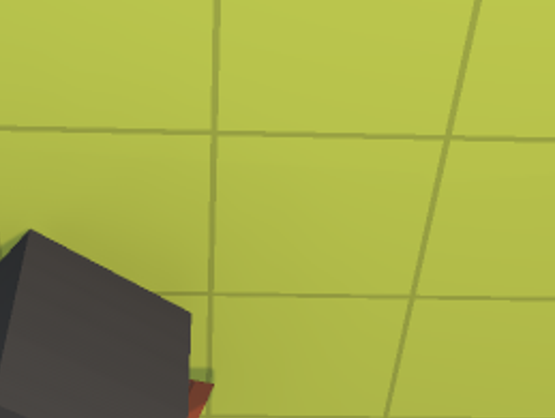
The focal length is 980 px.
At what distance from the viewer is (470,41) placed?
12.9cm

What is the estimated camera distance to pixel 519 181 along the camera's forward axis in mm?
145

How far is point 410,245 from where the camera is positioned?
0.153 meters

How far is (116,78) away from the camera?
0.427ft

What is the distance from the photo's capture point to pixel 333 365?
0.173m

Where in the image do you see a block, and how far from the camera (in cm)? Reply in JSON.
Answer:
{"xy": [52, 404], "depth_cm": 13.0}

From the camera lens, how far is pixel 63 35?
125 mm

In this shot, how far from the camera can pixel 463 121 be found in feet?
0.451
